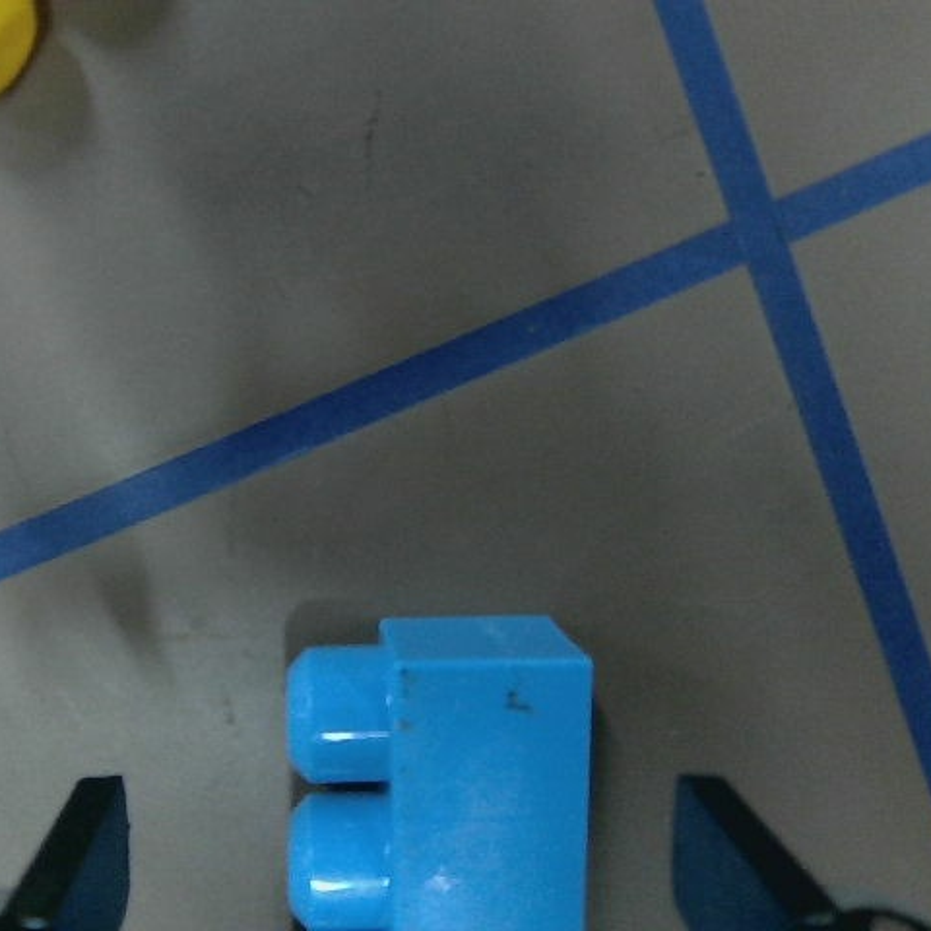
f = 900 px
Measure how far the blue block near (x=462, y=712) is from the gripper's fingertips. Answer: About 18 millimetres straight-line.
